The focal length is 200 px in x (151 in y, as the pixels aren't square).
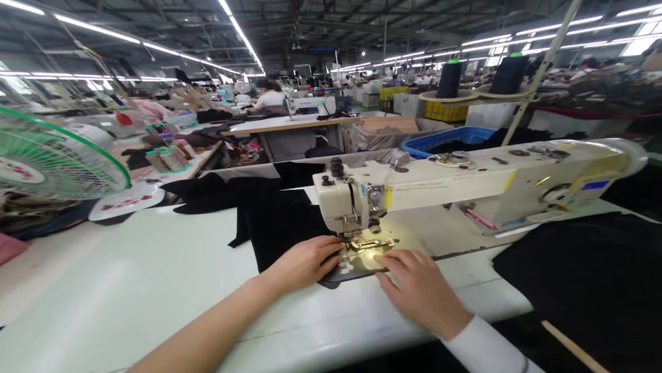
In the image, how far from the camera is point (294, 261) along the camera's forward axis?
1.102 ft

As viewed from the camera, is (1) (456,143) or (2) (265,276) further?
(1) (456,143)

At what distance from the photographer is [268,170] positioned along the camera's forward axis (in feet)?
3.54

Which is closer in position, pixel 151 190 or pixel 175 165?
pixel 151 190

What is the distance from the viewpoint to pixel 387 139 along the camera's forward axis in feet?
4.49

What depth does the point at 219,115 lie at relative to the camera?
256.4 centimetres

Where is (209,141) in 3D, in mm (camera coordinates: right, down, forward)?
(-803, -396, 1448)

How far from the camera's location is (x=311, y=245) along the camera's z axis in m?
0.36

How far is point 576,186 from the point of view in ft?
1.09

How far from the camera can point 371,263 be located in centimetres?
37.8

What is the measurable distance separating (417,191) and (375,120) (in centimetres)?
165.9

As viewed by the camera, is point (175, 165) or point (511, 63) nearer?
point (511, 63)

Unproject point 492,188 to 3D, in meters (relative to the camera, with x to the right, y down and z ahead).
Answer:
(0.261, 0.005, 0.304)

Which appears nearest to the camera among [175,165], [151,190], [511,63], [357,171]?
[357,171]

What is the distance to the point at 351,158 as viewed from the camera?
1126mm

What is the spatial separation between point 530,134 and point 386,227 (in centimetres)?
124.1

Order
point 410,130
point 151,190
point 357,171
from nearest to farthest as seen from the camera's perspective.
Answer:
point 357,171
point 151,190
point 410,130

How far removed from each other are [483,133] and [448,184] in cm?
142.6

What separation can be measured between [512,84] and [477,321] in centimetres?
67.8

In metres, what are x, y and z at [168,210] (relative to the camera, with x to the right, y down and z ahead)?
(-0.454, 0.089, 0.620)

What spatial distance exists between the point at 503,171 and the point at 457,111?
15.586 ft

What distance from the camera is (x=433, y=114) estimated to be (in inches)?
180.37

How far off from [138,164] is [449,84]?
5.307ft
